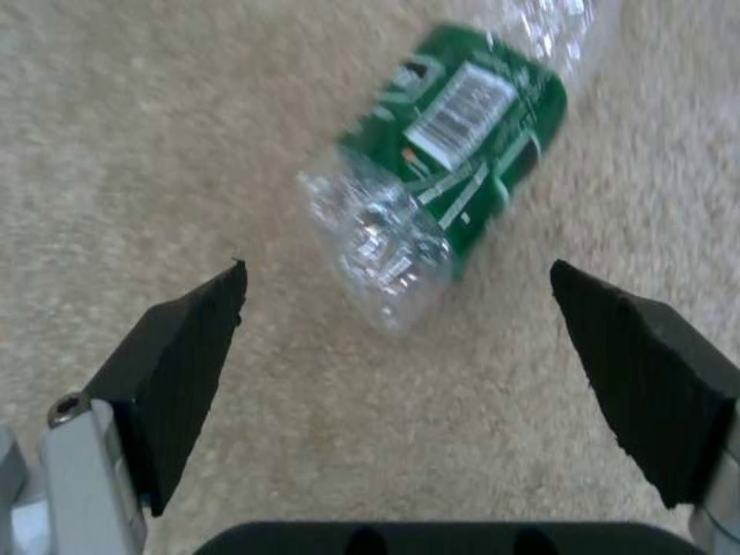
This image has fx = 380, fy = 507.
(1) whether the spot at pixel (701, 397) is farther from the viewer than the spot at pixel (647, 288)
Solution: No.
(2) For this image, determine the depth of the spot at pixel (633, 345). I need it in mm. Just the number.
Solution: 90
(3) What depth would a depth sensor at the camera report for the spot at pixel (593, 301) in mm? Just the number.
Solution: 105
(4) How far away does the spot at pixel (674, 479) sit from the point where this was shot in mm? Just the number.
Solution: 79
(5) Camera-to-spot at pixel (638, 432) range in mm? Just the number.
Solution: 89
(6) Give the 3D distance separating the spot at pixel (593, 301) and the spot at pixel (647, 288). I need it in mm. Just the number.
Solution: 99
